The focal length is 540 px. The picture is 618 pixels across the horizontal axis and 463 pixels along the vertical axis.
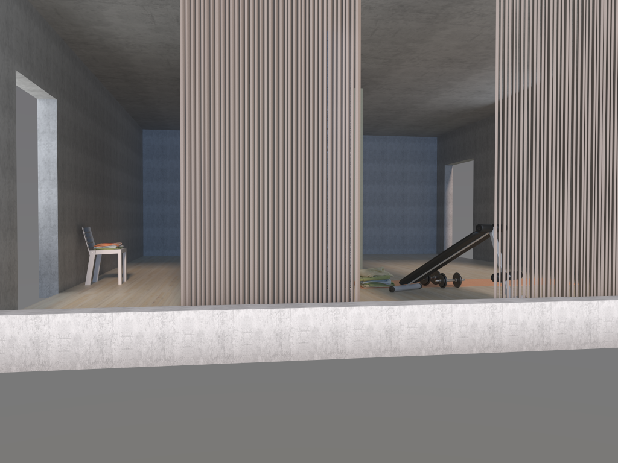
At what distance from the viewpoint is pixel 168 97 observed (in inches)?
341

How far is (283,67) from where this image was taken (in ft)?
11.0

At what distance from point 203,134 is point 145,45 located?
3.43 meters

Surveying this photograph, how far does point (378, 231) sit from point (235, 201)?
946 centimetres

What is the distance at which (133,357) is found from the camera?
3004 mm

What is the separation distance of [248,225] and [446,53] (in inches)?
164

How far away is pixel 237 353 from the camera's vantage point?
3095mm

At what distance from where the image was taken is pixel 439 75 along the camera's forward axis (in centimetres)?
732

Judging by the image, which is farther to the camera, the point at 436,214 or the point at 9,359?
the point at 436,214

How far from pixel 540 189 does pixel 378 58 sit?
3.55 metres

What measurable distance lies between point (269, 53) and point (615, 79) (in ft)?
7.80

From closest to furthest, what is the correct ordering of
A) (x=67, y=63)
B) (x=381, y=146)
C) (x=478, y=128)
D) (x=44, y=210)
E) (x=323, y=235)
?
(x=323, y=235) < (x=44, y=210) < (x=67, y=63) < (x=478, y=128) < (x=381, y=146)

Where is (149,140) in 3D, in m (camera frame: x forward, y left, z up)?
(11.68, 3.47, 1.99)

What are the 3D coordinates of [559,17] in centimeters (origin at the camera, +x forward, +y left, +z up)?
(360, -168, 144)

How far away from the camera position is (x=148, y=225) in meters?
11.7

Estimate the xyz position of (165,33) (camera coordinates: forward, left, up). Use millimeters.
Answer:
(5684, 1522, 2106)

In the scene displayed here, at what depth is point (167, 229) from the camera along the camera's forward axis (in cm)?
1178

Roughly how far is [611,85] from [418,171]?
29.6 ft

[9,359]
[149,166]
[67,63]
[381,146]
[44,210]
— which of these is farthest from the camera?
[381,146]

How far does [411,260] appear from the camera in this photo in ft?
34.2

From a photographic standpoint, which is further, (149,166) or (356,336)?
(149,166)

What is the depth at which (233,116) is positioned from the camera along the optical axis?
3.28 m
